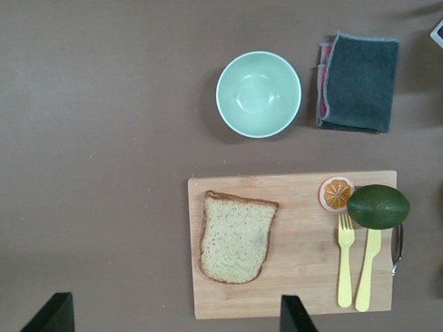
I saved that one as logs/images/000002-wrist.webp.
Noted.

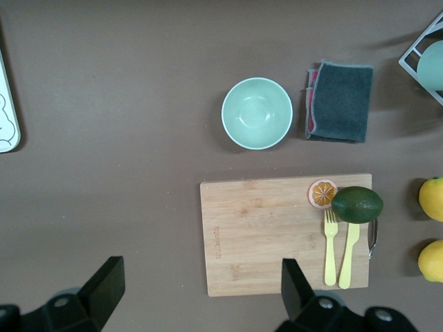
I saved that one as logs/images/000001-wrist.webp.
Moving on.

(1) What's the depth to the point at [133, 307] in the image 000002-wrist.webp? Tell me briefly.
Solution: Approximately 58.5 centimetres.
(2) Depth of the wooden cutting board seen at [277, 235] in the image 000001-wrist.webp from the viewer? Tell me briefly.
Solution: 52.3 centimetres.
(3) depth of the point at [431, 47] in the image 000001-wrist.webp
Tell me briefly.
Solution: The camera is 41.9 centimetres from the point at [431, 47] in the image 000001-wrist.webp.
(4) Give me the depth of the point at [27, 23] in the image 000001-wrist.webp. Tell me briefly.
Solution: Estimated at 47.6 centimetres.
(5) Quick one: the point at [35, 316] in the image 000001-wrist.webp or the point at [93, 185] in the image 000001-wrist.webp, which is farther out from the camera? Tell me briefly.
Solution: My answer is the point at [93, 185] in the image 000001-wrist.webp.
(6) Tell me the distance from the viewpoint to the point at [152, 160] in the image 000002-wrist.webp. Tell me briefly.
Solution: Maybe 55.6 centimetres.
